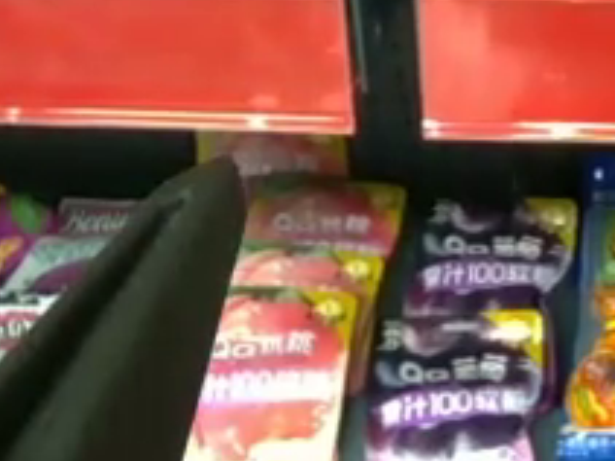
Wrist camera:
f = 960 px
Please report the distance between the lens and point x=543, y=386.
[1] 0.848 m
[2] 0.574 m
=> 2
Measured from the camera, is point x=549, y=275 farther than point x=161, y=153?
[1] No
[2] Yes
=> 1
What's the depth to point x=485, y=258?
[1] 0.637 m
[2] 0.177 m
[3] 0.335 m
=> 1
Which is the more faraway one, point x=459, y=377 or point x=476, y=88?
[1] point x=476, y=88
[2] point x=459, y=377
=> 2
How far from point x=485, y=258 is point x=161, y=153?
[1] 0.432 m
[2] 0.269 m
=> 2
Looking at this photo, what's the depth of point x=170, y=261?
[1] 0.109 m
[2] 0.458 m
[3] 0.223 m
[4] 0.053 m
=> 1
